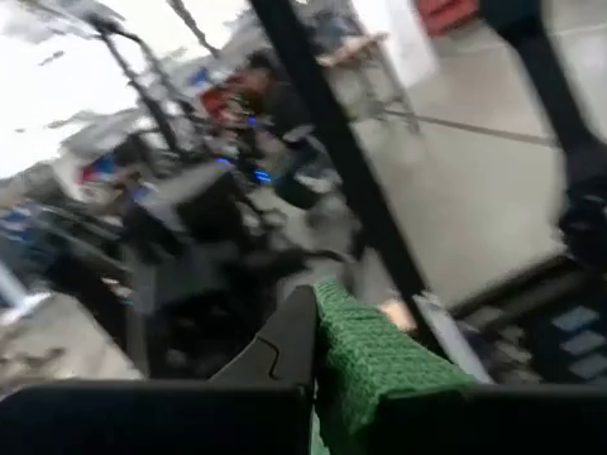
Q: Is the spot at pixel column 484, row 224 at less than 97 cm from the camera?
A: nope
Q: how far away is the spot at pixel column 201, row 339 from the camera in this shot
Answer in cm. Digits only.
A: 22
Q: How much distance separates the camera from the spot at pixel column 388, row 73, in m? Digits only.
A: 3.94
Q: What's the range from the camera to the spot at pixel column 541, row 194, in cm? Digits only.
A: 224
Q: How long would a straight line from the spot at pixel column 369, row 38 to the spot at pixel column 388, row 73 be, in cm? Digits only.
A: 37
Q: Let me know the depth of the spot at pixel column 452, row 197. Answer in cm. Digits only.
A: 265
